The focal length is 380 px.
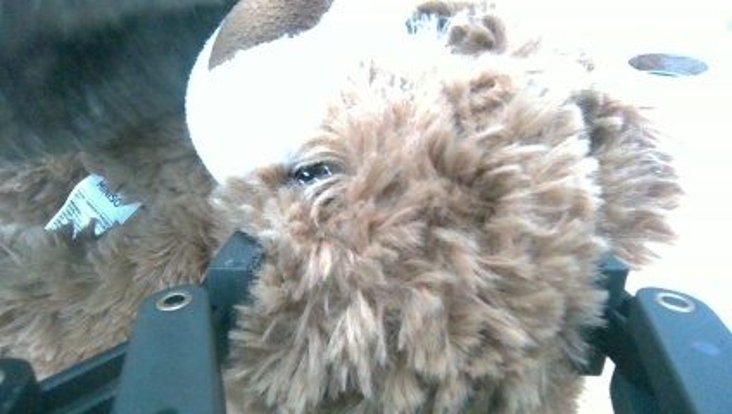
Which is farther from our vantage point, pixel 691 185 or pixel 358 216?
pixel 691 185

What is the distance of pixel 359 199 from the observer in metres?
0.070

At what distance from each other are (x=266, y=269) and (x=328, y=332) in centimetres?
1.7

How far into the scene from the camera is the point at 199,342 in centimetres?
5.8

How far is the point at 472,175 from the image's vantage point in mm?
69

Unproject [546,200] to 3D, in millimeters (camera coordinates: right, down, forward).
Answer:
(32, -1, 67)

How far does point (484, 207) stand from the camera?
2.70 inches

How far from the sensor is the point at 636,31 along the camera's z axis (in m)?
0.336

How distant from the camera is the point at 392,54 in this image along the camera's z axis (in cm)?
8.2

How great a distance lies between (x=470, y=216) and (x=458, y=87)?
2.6 centimetres

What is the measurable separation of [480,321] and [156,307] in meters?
0.057

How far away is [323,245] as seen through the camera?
68 millimetres

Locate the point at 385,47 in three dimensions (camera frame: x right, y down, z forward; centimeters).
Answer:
(0.5, -3.5, 8.3)

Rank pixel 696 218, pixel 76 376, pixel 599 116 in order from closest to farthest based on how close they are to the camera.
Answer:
pixel 76 376
pixel 599 116
pixel 696 218

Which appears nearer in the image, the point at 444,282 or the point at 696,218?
the point at 444,282

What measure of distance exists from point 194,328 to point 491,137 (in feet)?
0.201

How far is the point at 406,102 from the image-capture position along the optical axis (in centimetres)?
7.4

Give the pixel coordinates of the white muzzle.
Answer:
(259,104)
